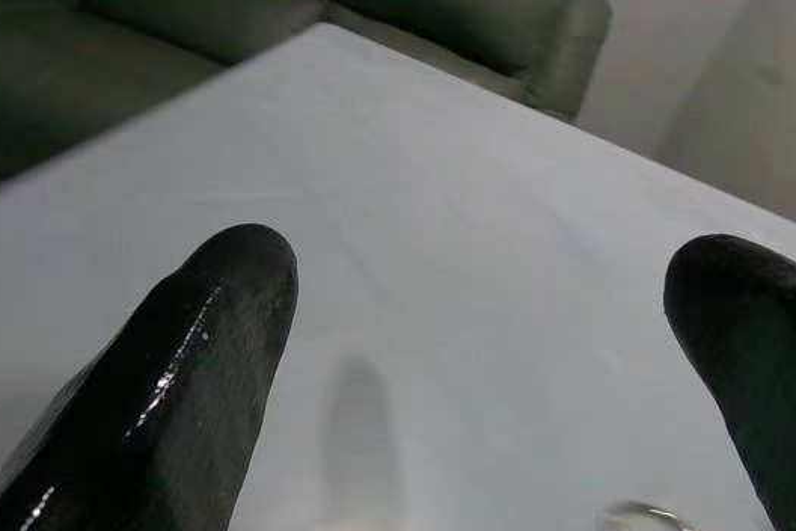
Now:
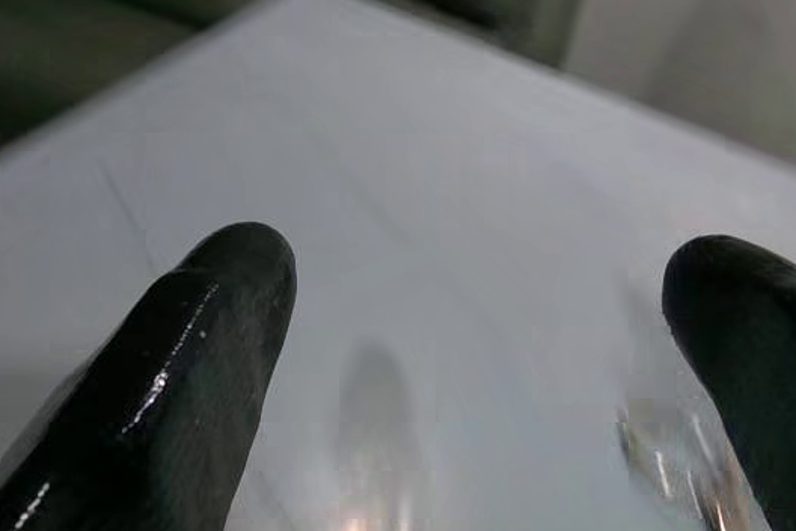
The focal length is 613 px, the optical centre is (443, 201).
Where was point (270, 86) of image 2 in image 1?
[268, 133]
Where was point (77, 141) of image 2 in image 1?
[56, 186]
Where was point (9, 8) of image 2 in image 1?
[37, 40]
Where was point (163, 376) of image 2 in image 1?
on the gripper
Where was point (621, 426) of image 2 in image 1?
[604, 523]
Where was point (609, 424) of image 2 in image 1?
[591, 521]
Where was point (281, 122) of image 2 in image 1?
[274, 171]
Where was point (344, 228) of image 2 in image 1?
[324, 288]
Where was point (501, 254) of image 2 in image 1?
[490, 320]
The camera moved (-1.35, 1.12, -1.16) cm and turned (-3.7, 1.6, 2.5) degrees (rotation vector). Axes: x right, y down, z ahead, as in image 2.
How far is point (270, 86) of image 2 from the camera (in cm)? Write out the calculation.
Match in image 1: (268, 133)
Lens distortion: small
Without the rotation = (268, 133) rotated by (3.7, -1.6, -2.5) degrees = (244, 100)
Shift in x = 244 − 270 = -26 px
Pixels from centre = 244 − 443 = -199 px
Depth = (focal length × move right − pixels from centre × move ahead) / shift = (613 × (-1.35) − (-199) × (-1.16)) / (-26) = (-827.55 − 230.84) / (-26) = -1058.39 / (-26) = 40.7 cm
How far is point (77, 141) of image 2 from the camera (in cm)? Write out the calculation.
Match in image 1: (56, 186)
Lens distortion: small
Without the rotation = (56, 186) rotated by (3.7, -1.6, -2.5) degrees = (29, 163)
Shift in x = 29 − 77 = -48 px
Pixels from centre = 29 − 443 = -414 px
Depth = (focal length × move right − pixels from centre × move ahead) / shift = (613 × (-1.35) − (-414) × (-1.16)) / (-48) = (-827.55 − 480.24) / (-48) = -1307.79 / (-48) = 27.2 cm
